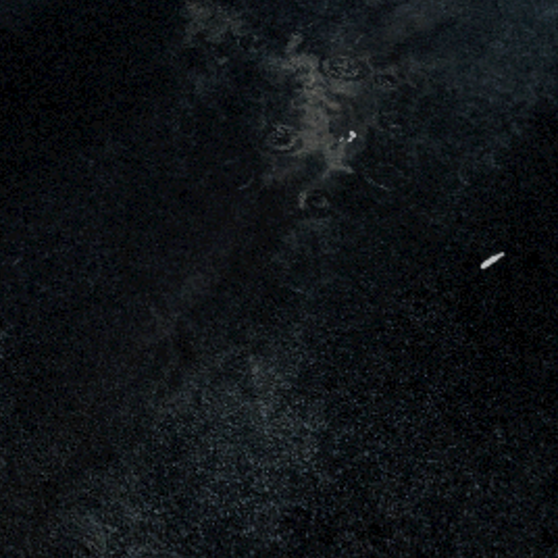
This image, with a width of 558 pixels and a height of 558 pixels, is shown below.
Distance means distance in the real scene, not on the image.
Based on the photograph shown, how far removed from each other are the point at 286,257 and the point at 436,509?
1348 mm

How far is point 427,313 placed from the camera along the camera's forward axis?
3692mm

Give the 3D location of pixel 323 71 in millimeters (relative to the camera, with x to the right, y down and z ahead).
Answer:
(327, -1517, 4811)

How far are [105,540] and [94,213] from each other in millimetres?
1727

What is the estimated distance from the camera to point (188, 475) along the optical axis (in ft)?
10.0

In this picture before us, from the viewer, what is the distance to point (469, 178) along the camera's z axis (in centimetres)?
431

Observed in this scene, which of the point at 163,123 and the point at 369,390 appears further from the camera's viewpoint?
the point at 163,123

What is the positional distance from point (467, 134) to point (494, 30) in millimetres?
1345

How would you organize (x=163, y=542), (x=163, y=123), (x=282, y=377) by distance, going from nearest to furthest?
(x=163, y=542)
(x=282, y=377)
(x=163, y=123)

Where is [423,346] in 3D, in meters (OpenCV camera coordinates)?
(0.67, 0.29, 3.58)

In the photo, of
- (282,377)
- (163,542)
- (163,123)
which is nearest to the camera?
(163,542)

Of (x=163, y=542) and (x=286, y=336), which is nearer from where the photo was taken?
(x=163, y=542)

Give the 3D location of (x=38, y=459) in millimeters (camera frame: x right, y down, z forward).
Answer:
(-1059, 772, 2984)

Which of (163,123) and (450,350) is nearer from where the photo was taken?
(450,350)

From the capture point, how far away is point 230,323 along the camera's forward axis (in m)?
3.50

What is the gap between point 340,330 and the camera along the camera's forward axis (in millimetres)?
3566

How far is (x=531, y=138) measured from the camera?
4.59 metres

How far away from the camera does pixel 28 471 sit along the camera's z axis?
2.95 meters

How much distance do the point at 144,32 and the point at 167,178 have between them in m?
1.62

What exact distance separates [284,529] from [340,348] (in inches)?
34.8

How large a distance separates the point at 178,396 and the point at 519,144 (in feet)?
9.11

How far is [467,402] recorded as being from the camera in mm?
3433

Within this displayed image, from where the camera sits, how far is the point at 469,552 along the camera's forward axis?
3.06 m
